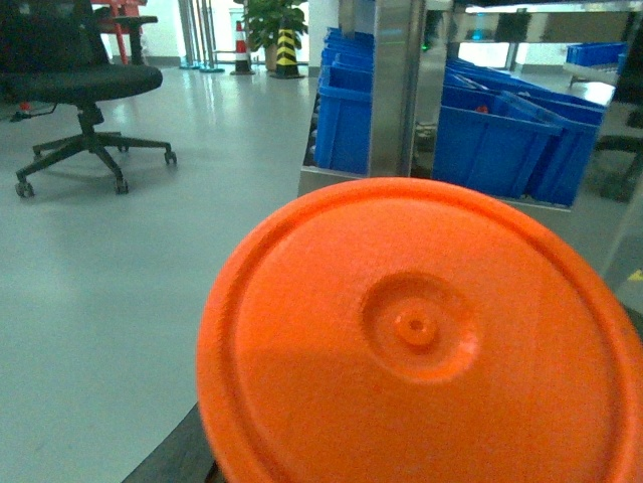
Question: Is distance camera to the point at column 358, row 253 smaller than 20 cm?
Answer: yes

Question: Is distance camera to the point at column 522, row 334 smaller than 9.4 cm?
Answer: yes

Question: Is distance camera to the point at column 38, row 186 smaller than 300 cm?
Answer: yes

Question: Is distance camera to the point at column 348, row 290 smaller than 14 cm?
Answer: yes

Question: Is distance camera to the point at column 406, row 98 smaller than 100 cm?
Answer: yes

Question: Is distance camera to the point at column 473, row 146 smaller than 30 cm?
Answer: no

